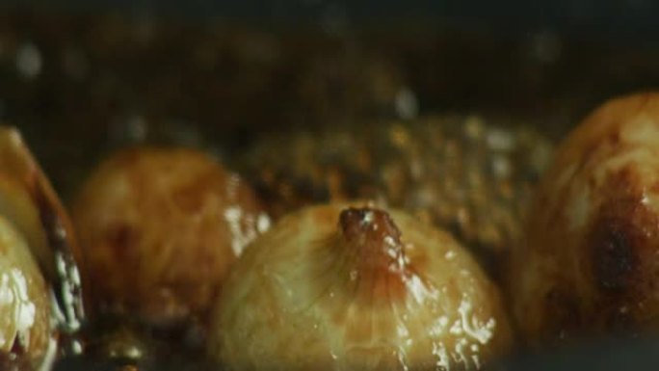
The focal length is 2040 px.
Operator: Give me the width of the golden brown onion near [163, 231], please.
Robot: Just about 0.03 m.
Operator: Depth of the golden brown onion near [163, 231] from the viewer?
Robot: I'd say 0.31 m.
